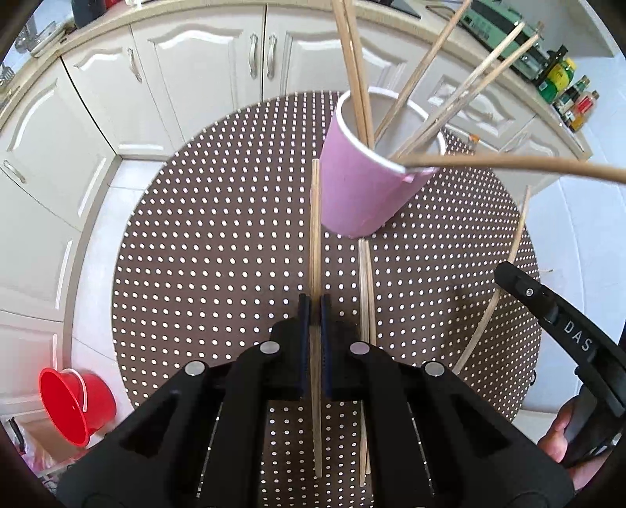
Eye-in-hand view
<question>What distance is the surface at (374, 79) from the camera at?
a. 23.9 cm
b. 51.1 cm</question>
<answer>b.</answer>
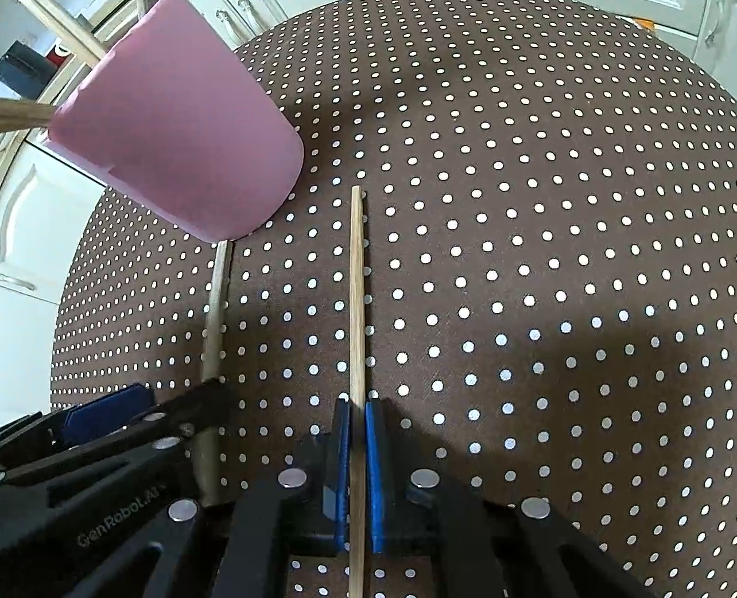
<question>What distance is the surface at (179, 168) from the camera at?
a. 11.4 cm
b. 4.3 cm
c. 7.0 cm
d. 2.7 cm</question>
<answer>a.</answer>
